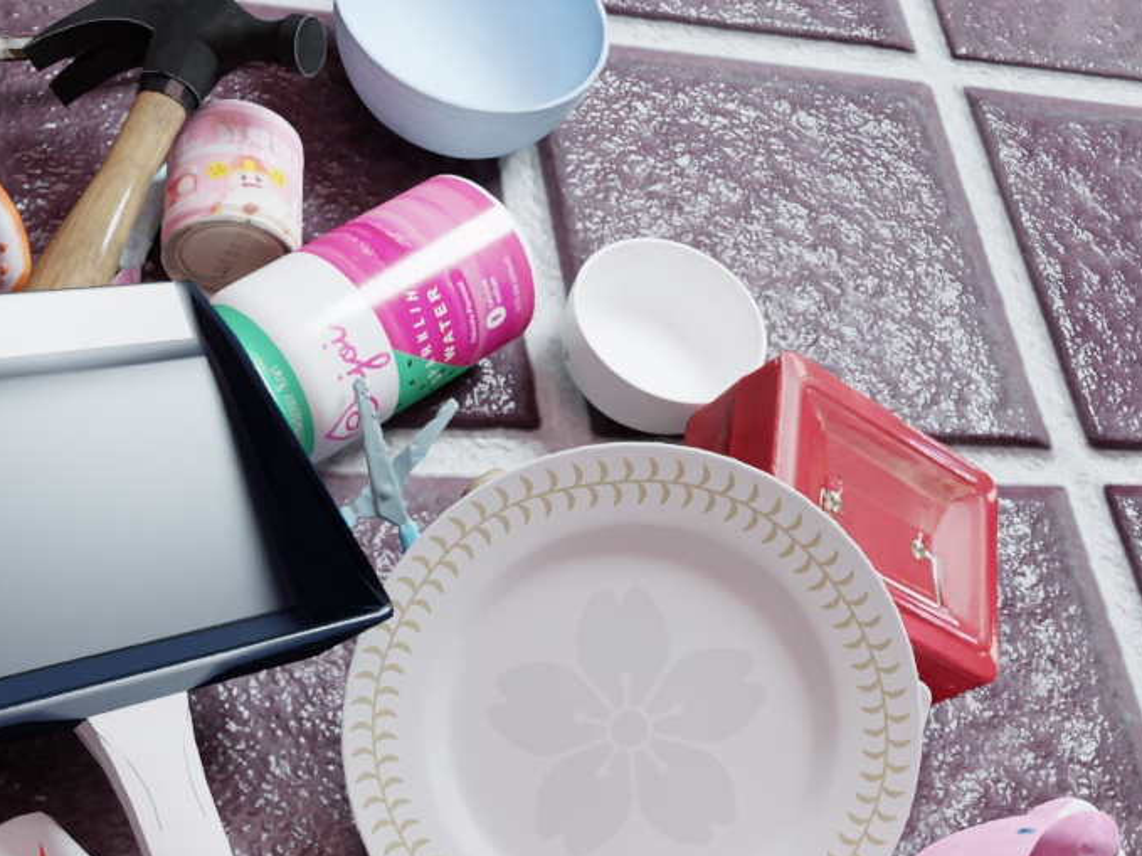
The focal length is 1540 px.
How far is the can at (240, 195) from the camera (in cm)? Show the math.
Opposite edges: (212, 97), (212, 295)
Physical span ~ 9.7 cm
Span in pixels = 295 - 97 = 198 px
Distance = focal length * physical span / span in pixels = 1540 * 9.7 / 198 = 75.4 cm
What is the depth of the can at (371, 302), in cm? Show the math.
Opposite edges: (263, 381), (515, 222)
Physical span ~ 14.2 cm
Span in pixels = sqrt((515 - 263)**2 + (381 - 222)**2) = 298 px
Distance = focal length * physical span / span in pixels = 1540 * 14.2 / 298 = 73.4 cm
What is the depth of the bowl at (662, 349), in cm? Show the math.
Opposite edges: (559, 337), (767, 337)
Physical span ~ 10.8 cm
Span in pixels = 767 - 559 = 208 px
Distance = focal length * physical span / span in pixels = 1540 * 10.8 / 208 = 80.0 cm
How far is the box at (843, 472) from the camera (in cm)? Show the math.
Opposite edges: (722, 394), (997, 675)
Physical span ~ 18.8 cm
Span in pixels = sqrt((997 - 722)**2 + (675 - 394)**2) = 393 px
Distance = focal length * physical span / span in pixels = 1540 * 18.8 / 393 = 73.7 cm
